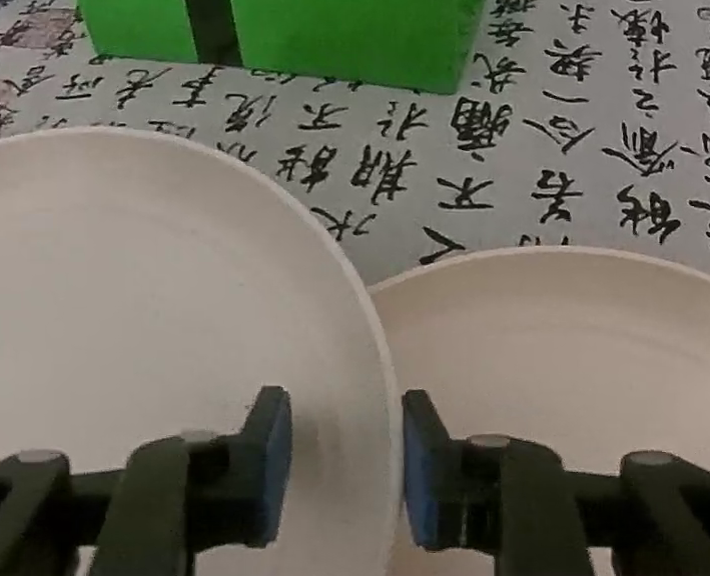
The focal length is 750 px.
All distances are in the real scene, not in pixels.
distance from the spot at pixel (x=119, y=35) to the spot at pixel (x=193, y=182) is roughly 0.170 m
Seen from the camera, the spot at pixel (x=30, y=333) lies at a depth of 0.190 m.
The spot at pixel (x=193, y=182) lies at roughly 0.187 m from the camera.
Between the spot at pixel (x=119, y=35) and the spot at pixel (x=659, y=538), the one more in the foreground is the spot at pixel (x=659, y=538).
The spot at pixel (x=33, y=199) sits 0.199 m from the camera.
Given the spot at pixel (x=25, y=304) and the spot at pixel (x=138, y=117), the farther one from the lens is the spot at pixel (x=138, y=117).
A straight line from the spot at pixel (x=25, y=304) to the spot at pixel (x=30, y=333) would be 0.009 m long.
